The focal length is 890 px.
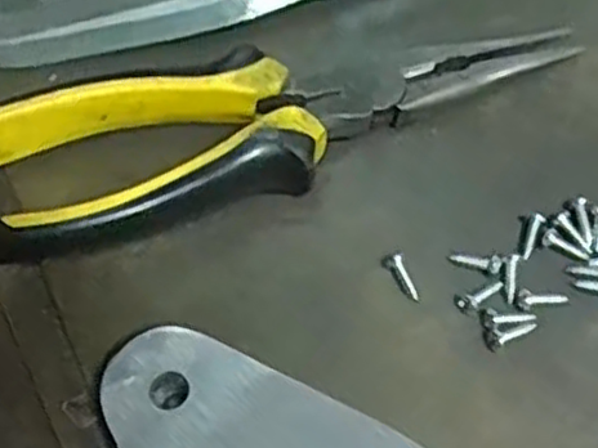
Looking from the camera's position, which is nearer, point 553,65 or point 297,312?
point 297,312

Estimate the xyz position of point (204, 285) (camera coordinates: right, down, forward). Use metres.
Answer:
(-0.027, 0.018, 0.255)

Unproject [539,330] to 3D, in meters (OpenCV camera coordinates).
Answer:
(0.065, 0.029, 0.244)

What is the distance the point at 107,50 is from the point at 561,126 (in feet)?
0.483

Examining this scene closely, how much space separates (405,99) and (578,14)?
0.255 feet

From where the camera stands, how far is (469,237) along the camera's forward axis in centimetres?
26.0

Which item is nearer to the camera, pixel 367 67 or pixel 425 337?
pixel 425 337

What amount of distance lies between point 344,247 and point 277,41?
0.077m

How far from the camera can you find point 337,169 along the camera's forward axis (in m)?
0.273

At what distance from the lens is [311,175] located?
25.7 cm

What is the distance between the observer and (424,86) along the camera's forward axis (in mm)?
276

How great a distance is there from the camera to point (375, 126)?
0.912 feet

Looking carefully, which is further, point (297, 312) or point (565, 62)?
point (565, 62)

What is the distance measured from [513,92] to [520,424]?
0.355 ft

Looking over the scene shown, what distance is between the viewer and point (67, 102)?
25.6 cm

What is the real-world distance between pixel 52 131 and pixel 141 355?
7.9cm

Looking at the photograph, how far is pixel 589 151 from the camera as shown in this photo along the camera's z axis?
0.902 feet

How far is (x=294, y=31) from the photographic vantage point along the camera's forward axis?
0.297 metres

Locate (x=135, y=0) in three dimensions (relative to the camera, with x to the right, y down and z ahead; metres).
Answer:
(-0.051, -0.070, 0.278)

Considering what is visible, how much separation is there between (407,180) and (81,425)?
118mm

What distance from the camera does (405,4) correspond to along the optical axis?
30.4 cm
